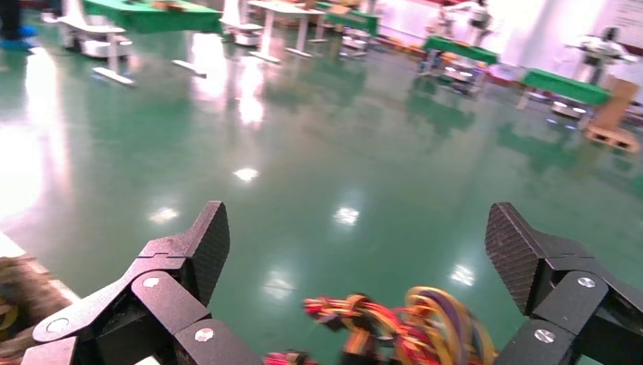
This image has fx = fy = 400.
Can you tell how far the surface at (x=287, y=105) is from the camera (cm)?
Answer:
Roughly 335.3 centimetres.
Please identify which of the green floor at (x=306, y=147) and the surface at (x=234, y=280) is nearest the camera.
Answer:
The surface at (x=234, y=280) is closer.
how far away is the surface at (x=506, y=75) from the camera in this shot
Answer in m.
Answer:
5.283 metres or so.
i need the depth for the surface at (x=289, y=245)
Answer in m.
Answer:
That's 1.859 metres.
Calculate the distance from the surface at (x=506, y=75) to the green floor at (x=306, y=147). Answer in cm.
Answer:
About 382.3 centimetres apart.
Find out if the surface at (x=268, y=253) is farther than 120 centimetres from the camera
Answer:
Yes.
